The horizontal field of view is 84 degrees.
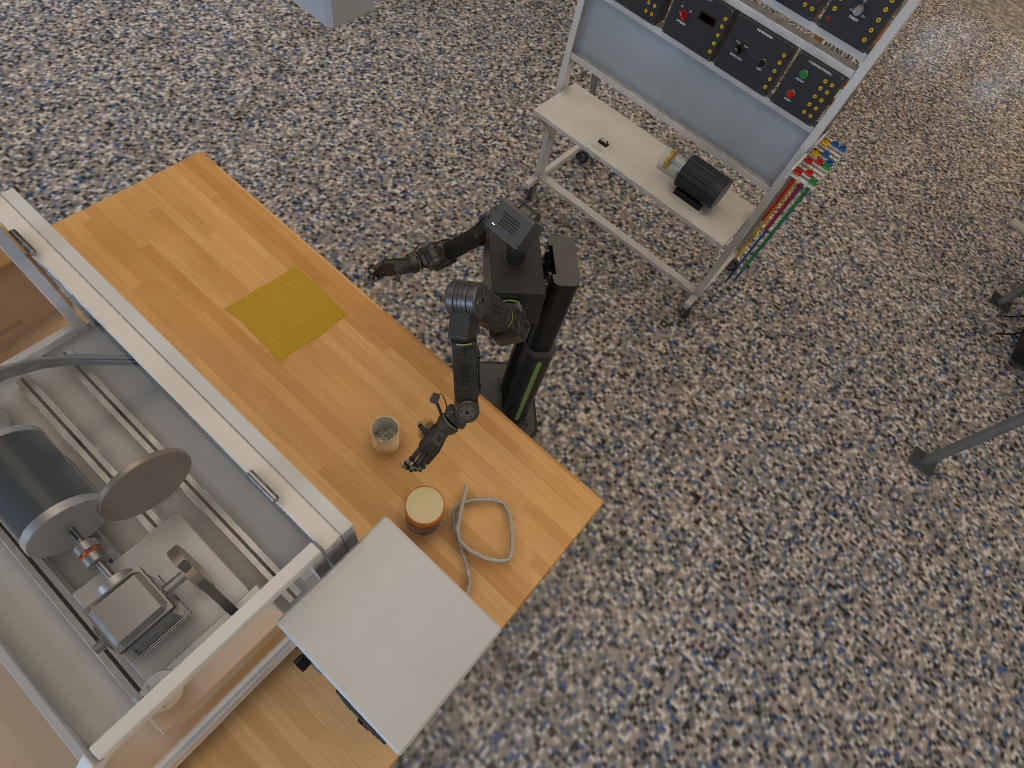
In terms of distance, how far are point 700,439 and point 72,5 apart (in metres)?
4.919

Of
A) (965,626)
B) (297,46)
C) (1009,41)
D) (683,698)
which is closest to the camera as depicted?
(683,698)

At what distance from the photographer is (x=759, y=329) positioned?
3490 mm

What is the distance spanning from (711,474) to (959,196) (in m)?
3.447

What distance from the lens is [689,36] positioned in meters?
2.430

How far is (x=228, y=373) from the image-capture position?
180.2 centimetres

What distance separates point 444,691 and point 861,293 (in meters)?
3.847

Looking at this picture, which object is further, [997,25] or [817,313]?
[997,25]

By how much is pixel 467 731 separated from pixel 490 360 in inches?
67.36

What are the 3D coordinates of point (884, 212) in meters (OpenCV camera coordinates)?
(2.743, -1.263, 4.210)

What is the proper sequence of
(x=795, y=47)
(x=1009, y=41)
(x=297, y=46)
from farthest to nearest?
(x=1009, y=41), (x=297, y=46), (x=795, y=47)

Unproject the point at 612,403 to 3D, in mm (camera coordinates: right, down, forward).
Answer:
(541, 105, 3079)

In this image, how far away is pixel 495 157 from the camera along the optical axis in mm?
3810

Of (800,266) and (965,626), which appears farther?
(800,266)

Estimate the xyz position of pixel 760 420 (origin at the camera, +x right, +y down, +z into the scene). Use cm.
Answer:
(138.4, 20.3, 318.3)

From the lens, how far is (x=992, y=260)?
163.65 inches

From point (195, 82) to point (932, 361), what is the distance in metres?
5.019

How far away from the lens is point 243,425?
1163mm

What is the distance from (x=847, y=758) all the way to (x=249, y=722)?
96.85 inches

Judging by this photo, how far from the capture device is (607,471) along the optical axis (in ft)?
9.480

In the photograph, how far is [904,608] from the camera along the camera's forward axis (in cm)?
280.9

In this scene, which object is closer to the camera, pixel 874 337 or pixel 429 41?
pixel 874 337

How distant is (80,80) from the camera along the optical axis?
3528 mm
